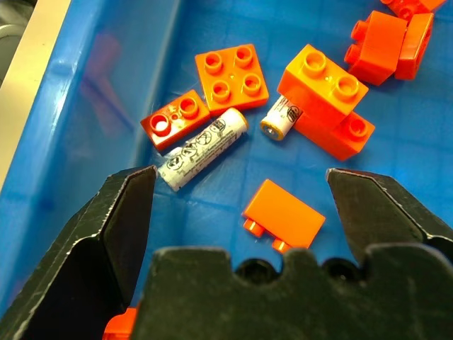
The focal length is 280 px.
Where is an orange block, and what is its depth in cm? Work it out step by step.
Position in the image: (231, 78)
Edge pixels: (202, 87), (261, 72)
Span in the image = sqrt((261 - 202)**2 + (87 - 72)**2) = 61 px
Actual span ~ 3.0 cm
Distance from the camera = focal length * actual span / span in the image = 280 * 3.0 / 61 = 13.8 cm
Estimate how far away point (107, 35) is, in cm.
9.2
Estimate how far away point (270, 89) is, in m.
0.15
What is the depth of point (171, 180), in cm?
11.8
